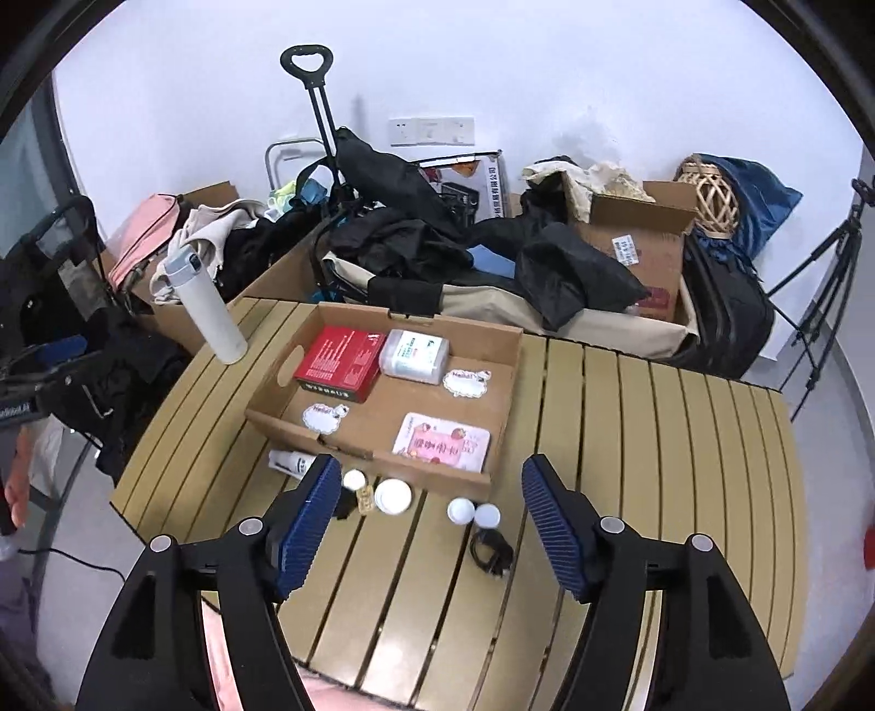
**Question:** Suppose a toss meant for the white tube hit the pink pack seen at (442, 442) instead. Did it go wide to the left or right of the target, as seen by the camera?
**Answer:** right

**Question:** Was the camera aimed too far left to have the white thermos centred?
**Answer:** no

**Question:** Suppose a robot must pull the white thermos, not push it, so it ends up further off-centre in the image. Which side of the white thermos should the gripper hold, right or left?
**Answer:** left

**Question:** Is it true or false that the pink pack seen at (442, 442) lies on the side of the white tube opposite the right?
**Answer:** false

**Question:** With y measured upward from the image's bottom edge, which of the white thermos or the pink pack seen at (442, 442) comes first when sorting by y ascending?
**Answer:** the pink pack

